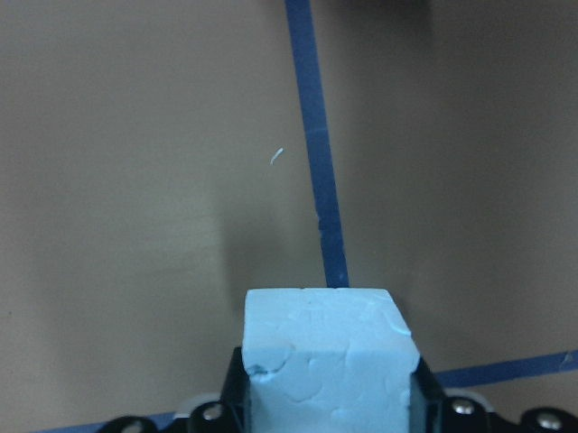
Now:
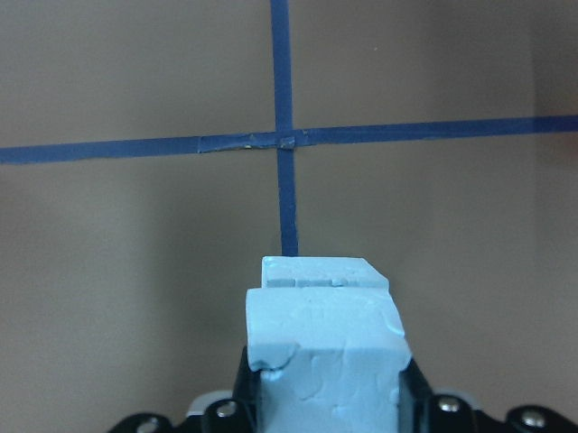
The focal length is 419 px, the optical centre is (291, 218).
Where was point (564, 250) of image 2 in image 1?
out of view
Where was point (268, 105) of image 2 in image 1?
out of view
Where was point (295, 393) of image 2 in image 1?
moved
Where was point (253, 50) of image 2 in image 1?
out of view
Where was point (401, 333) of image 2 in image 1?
moved
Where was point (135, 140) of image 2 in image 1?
out of view
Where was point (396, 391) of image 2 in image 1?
moved
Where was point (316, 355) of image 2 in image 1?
moved
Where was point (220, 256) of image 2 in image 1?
out of view
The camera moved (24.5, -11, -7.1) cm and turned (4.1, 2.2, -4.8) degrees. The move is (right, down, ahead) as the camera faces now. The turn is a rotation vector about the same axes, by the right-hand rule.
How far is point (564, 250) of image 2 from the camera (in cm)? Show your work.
Same point in image 1: out of view, so can't triangulate
Estimated depth ≈ 26.0 cm
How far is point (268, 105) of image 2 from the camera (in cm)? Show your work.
Same point in image 1: out of view, so can't triangulate
Estimated depth ≈ 24.3 cm
